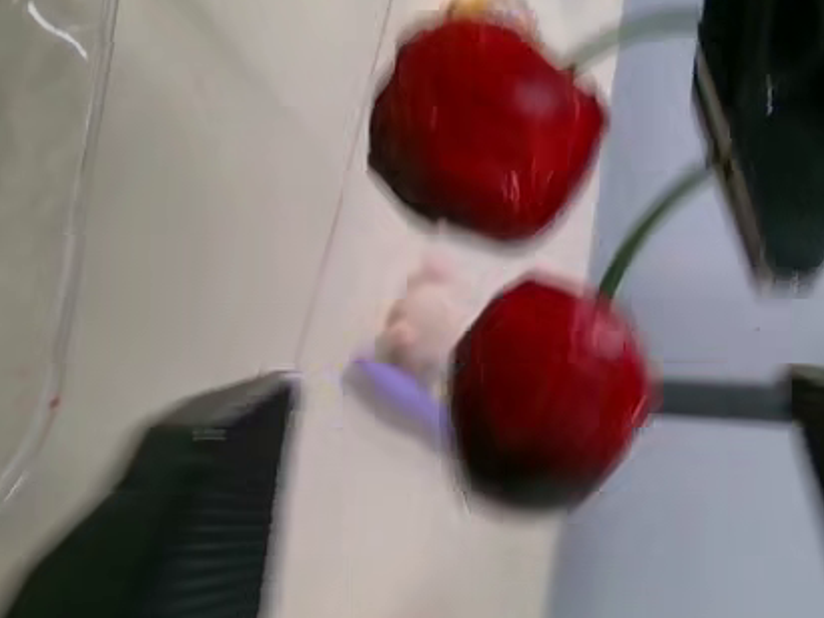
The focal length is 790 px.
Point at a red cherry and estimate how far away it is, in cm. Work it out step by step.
Position in the image: (554, 392)
Edge pixels: (480, 489), (606, 301)
Apparent span = √((606 − 480)² + (489 − 301)²) = 226 px
Physical span ≈ 2.5 cm
Distance from the camera = focal length × physical span / apparent span = 790 × 2.5 / 226 = 8.7 cm
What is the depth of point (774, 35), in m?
0.083
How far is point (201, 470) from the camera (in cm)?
7.1
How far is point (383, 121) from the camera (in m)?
0.094
